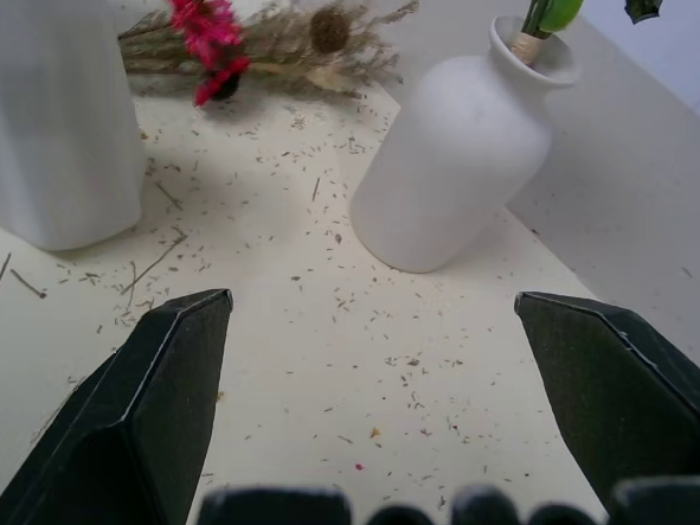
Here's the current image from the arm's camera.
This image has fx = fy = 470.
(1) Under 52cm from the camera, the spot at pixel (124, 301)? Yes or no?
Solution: Yes
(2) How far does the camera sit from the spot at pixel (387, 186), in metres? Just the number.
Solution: 0.258
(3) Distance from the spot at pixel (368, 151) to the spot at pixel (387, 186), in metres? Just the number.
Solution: 0.099
